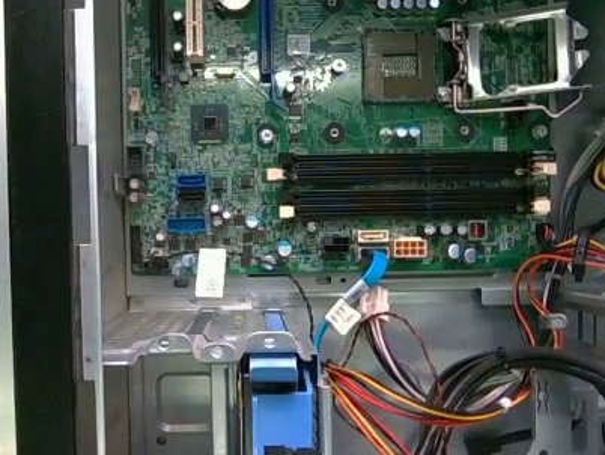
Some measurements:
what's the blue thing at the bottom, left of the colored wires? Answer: It's a blue plastic bracket or caddy mounted in the metal chassis.
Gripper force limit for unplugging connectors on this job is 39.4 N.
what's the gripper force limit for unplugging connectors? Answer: The limit is 39.4 N.
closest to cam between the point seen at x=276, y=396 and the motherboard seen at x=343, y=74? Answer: point seen at x=276, y=396
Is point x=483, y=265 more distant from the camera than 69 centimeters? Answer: No.
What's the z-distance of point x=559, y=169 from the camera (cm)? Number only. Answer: 36.4
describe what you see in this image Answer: An open desktop computer case seen from above, with a green motherboard, an open processor socket bracket, black memory slots, a blue plastic bracket and bundles of colored wires.
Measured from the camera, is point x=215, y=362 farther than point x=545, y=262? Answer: No.
